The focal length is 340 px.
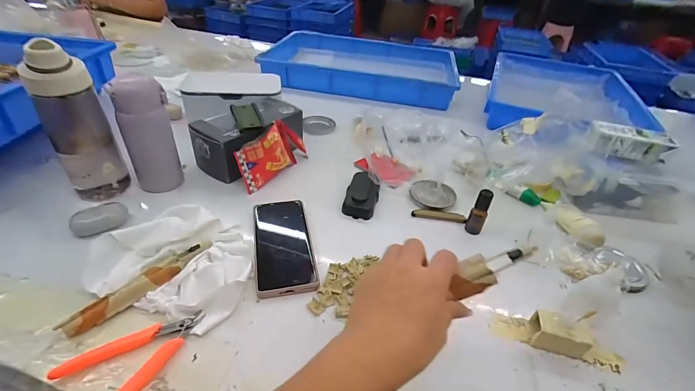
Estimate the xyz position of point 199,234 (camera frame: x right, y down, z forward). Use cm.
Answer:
(-19.2, 5.1, 43.6)

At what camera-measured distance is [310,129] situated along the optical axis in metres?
0.739

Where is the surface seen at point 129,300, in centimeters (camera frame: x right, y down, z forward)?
(-24.2, 11.7, 37.2)

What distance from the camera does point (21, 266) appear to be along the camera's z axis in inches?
16.01

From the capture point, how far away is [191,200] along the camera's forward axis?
554 mm

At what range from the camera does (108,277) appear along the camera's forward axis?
1.290 ft

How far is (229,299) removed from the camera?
38.4 cm

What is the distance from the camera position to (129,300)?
372mm

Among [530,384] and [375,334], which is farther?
[530,384]

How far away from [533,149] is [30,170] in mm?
798

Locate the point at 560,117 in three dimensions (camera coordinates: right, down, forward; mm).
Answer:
(325, -119, 512)

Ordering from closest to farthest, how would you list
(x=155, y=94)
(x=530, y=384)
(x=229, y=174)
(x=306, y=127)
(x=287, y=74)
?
1. (x=530, y=384)
2. (x=155, y=94)
3. (x=229, y=174)
4. (x=306, y=127)
5. (x=287, y=74)

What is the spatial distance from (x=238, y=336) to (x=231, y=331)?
0.010m

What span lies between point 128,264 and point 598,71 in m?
1.389

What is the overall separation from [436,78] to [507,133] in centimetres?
68.8

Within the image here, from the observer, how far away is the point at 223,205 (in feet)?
1.876

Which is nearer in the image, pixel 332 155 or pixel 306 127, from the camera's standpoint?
pixel 332 155

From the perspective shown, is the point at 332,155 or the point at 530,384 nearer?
the point at 530,384

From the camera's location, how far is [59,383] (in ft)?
1.021

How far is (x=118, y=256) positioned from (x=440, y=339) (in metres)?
0.392

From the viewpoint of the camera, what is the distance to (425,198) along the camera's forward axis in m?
0.575

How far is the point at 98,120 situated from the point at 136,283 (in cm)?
25.2

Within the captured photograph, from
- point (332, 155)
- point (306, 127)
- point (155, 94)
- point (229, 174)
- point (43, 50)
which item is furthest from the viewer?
point (306, 127)
